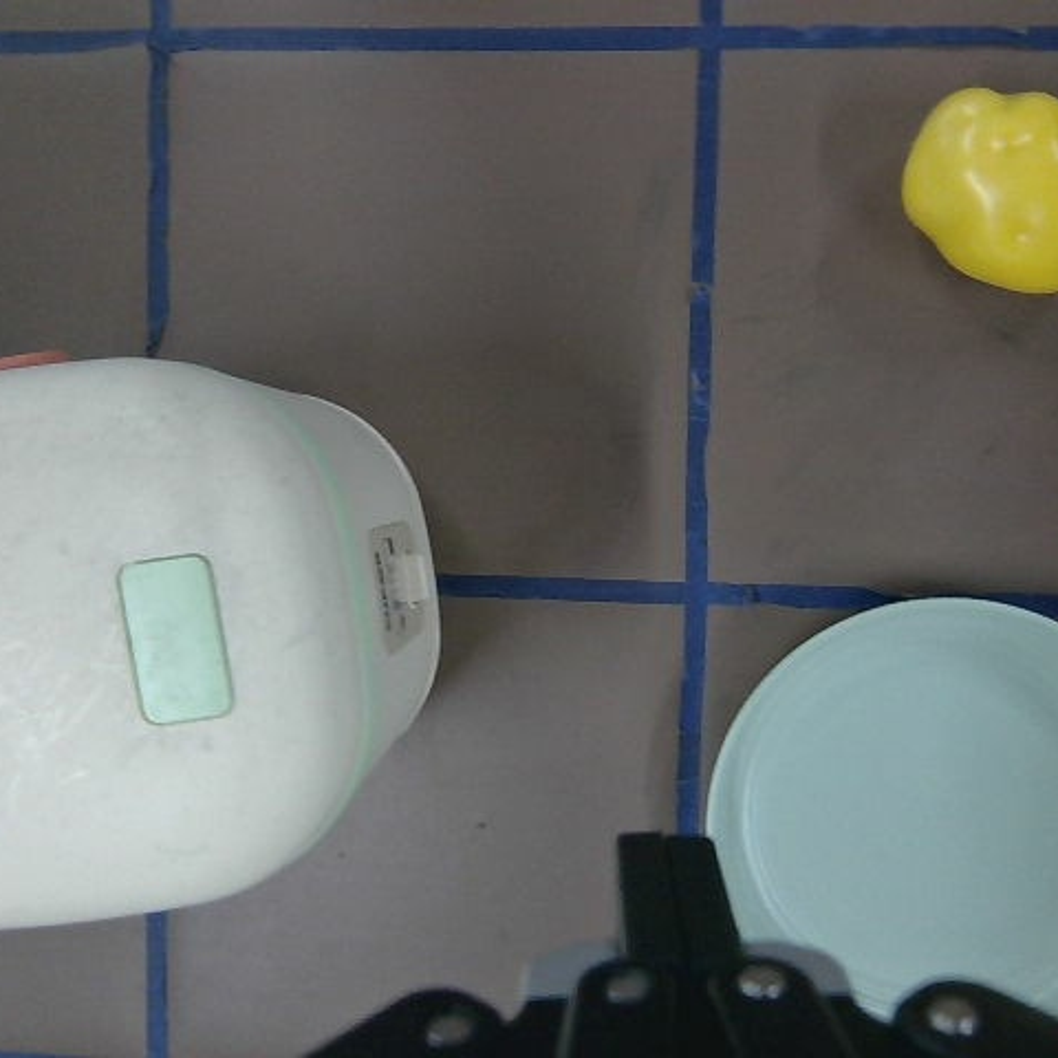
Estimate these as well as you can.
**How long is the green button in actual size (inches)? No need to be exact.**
approximately 2 inches

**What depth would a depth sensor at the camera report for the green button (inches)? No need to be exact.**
approximately 11 inches

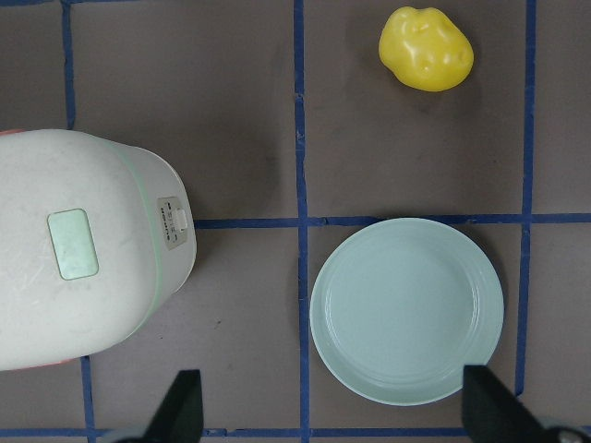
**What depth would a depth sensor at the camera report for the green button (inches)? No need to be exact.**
approximately 11 inches

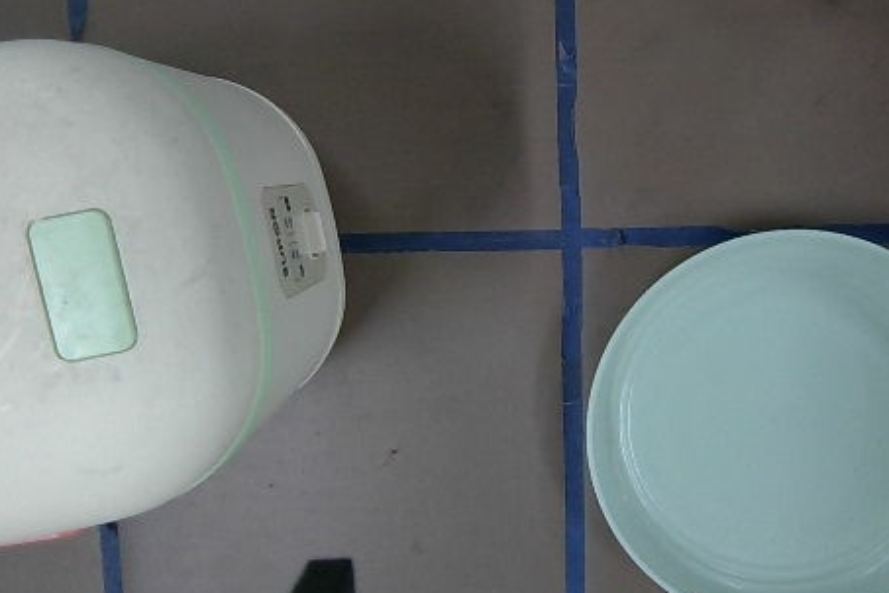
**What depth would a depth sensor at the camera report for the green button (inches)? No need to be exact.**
approximately 11 inches

